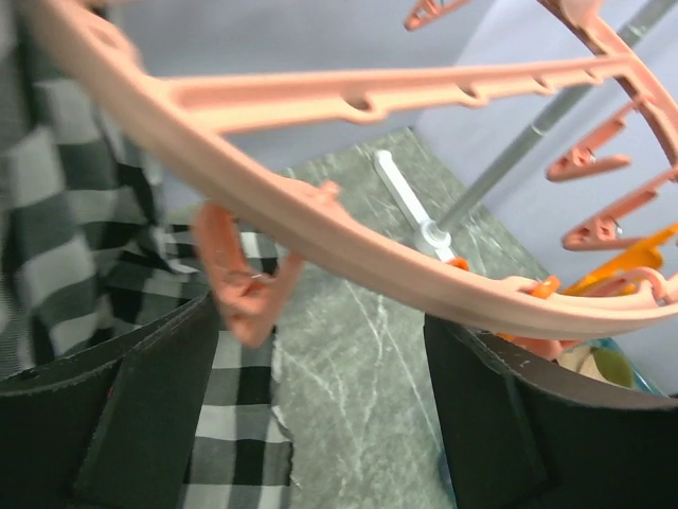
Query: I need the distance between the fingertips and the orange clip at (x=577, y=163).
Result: around 22.7 centimetres
